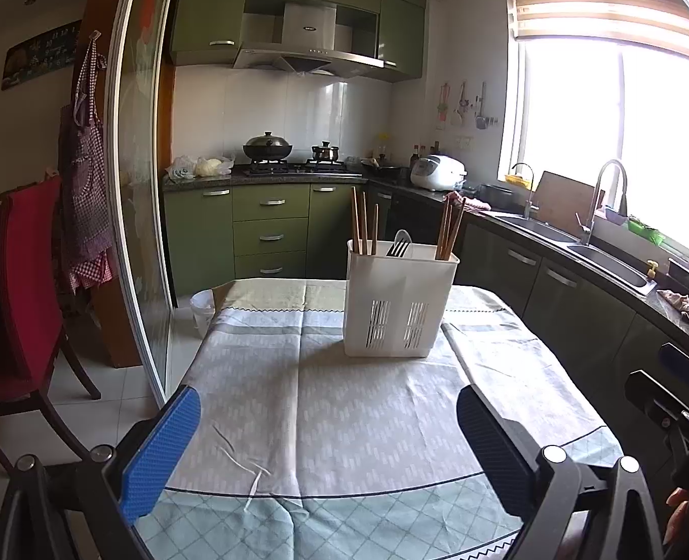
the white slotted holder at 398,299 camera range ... 40 cm
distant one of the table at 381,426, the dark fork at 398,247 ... The dark fork
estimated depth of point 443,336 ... 51 cm
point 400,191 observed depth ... 167 cm
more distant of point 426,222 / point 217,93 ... Point 217,93
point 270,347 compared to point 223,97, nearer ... Point 270,347
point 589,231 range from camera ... 105 cm
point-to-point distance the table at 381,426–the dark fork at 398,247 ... 24 cm
